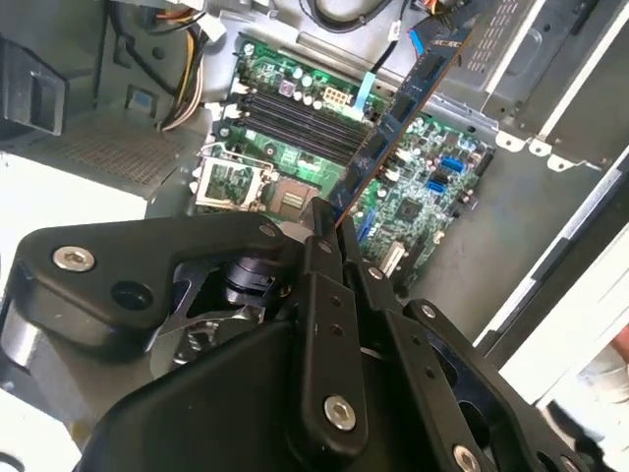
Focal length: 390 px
please estimate depth for the green motherboard at pixel (433, 196)
Report lengths in cm. Roughly is fine.
38 cm
please estimate depth for the ram at pixel (398, 112)
Report lengths in cm. Roughly is fine.
14 cm
please estimate depth for point (454, 268)
Report lengths in cm. Roughly is fine.
36 cm
please estimate depth for point (306, 77)
Report lengths in cm. Roughly is fine.
32 cm
please estimate depth for point (262, 74)
Report lengths in cm. Roughly is fine.
32 cm
please estimate depth for point (192, 312)
Report lengths in cm. Roughly is fine.
10 cm
Quick check: how far is the ram at pixel (398, 112) from the green motherboard at pixel (433, 196) (cm)? Roughly is fine.
25 cm
How much distance separates the camera from point (313, 84) (cm)? Roughly is fine.
33 cm
